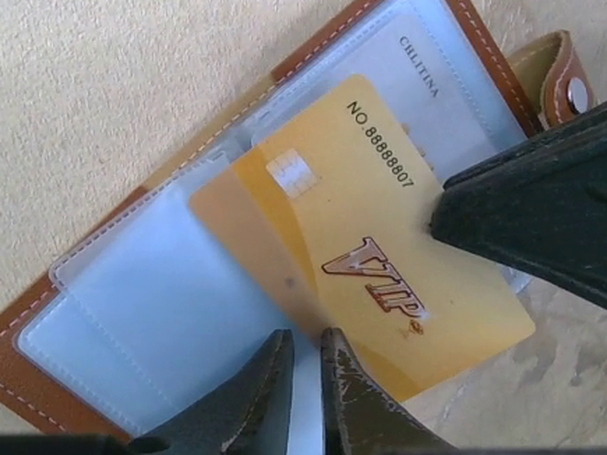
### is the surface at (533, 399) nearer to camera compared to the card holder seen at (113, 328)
no

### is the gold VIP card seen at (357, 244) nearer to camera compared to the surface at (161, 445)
no

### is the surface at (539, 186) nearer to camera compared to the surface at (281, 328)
yes

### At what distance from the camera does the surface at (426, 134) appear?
approximately 15.3 centimetres

